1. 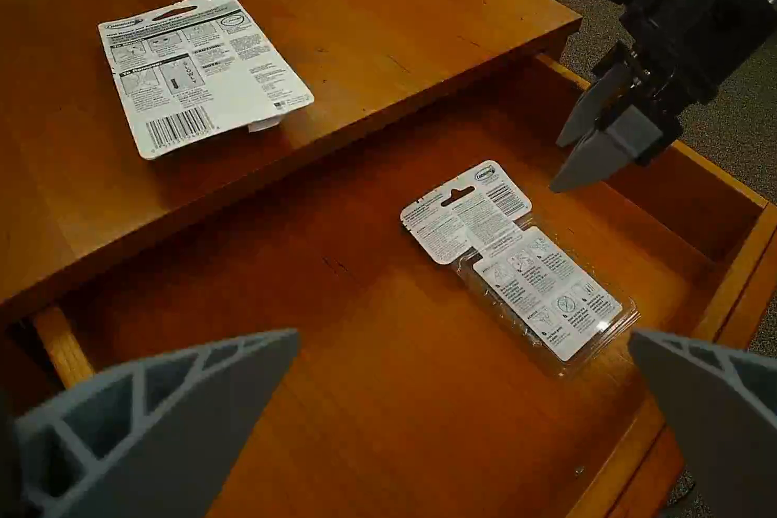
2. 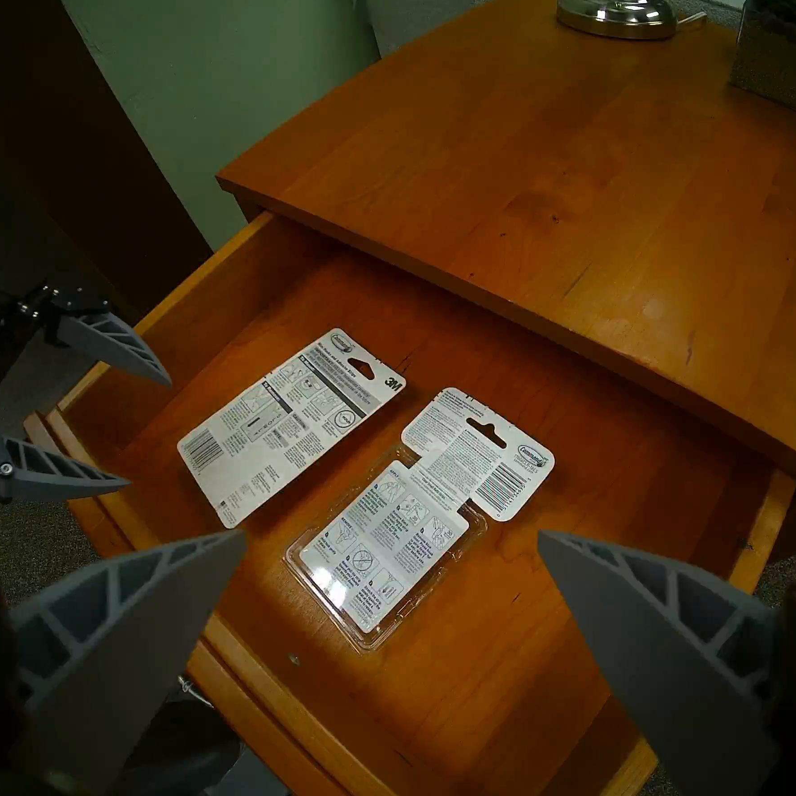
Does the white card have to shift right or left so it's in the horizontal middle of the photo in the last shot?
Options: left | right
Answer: right
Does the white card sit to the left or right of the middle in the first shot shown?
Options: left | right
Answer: right
